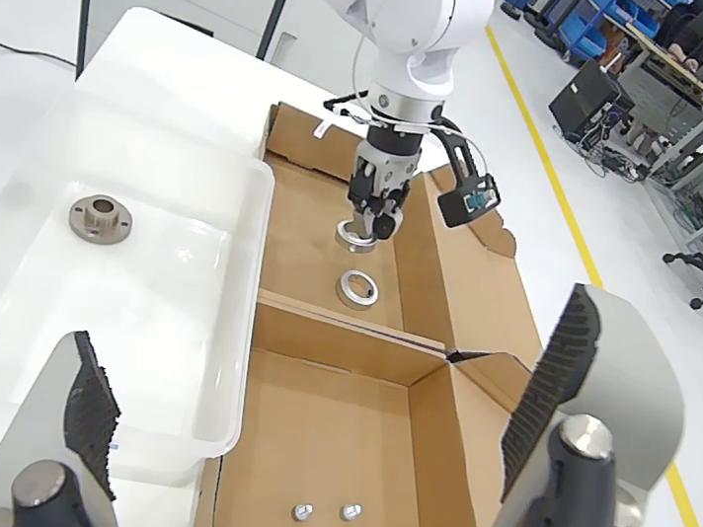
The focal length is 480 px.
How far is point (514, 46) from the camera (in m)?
4.475
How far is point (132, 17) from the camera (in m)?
0.708
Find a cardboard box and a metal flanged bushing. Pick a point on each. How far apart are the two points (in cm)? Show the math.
Cardboard box: at (361, 414), depth ≈ 47.5 cm
Metal flanged bushing: at (99, 219), depth ≈ 43.8 cm
Offset across the image ≈ 30.8 cm
Depth offset = 47.5 - 43.8 = 3.7 cm
Straight-line distance = sqrt(offset across the image^2 + depth offset^2) = sqrt(30.8^2 + 3.7^2) = 31.0 cm
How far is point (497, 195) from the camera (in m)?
0.468
